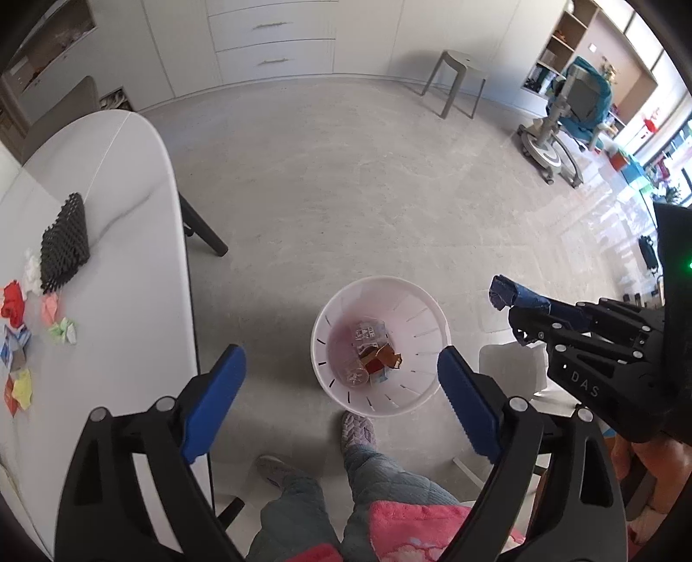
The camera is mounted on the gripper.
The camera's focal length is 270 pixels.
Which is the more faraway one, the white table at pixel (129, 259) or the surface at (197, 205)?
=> The surface at (197, 205).
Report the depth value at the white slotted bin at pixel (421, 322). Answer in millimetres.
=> 525mm.
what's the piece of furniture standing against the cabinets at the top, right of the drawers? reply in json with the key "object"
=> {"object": "stool"}
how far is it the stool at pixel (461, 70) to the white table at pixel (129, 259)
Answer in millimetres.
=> 1770mm.
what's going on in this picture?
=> someone in jeans stands over a white bin with some rubbish in it, next to a white table with crumpled bits of paper on it, while a black gripper at the right holds something dark blue.
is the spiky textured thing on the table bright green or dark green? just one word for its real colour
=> black
